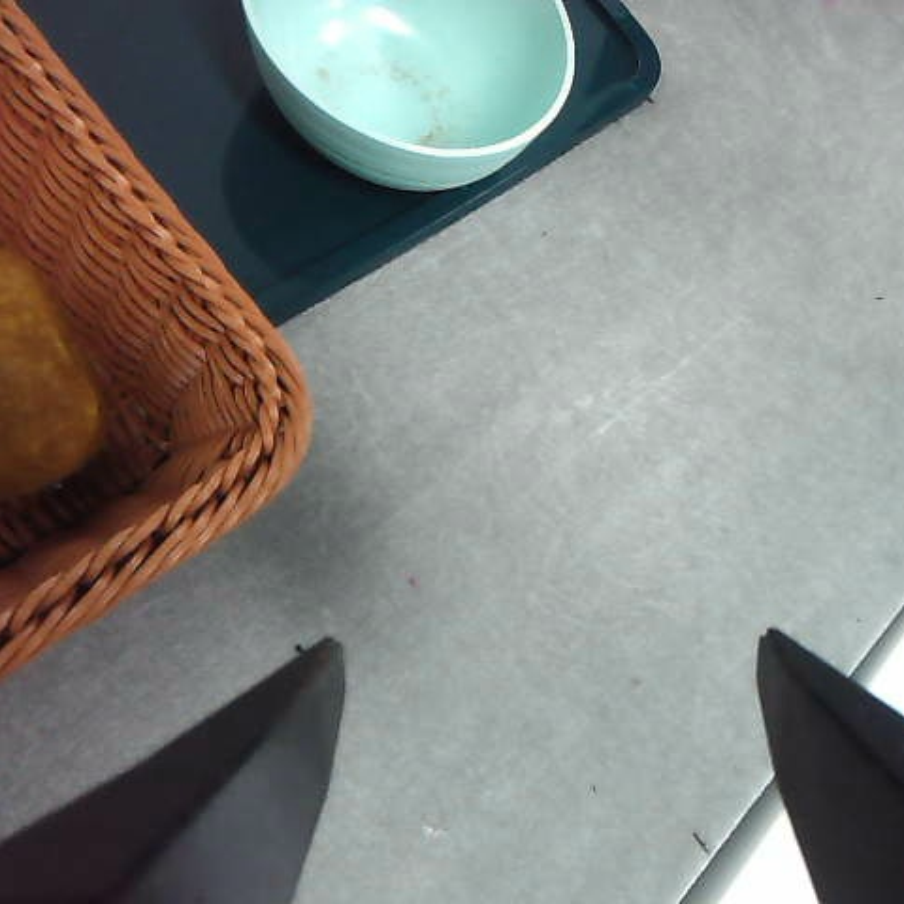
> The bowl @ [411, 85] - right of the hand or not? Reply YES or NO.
NO.
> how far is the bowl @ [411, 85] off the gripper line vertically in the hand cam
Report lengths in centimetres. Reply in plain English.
In the tool frame, the up-or-down offset from the tool line to the bowl @ [411, 85] is 8.9cm up.
